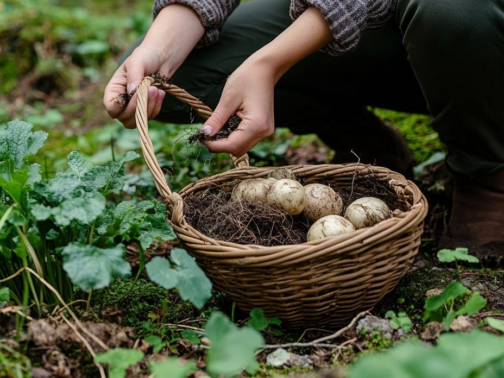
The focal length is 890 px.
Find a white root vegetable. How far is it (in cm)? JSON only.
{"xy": [329, 227], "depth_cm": 109.5}
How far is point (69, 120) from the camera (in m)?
1.997
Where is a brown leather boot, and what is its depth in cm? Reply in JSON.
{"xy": [370, 144], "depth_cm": 145.8}
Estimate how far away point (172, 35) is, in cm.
132.2
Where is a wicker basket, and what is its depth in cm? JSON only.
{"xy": [300, 265], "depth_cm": 102.1}
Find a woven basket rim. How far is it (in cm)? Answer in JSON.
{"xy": [316, 245], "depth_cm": 100.6}
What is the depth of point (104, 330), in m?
1.017
